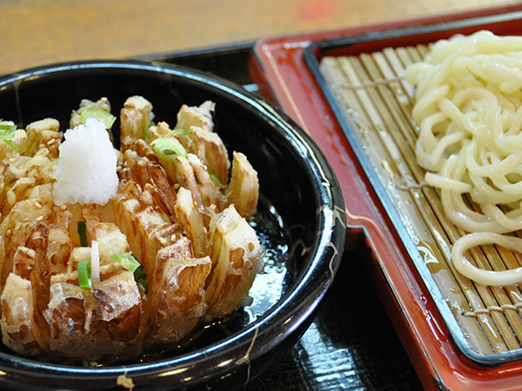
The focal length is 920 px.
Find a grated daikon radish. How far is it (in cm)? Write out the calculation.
Pixel: (86, 166)
Edge pixels: (80, 202), (93, 118)
Size in the image = sqrt((93 - 80)^2 + (202 - 118)^2) = 85 px
Real size ≈ 3.0 cm
Depth = focal length * real size / size in the image = 920 * 3.0 / 85 = 32.5 cm
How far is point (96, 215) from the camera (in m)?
0.327
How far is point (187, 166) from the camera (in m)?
0.344
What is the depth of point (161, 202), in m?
0.341
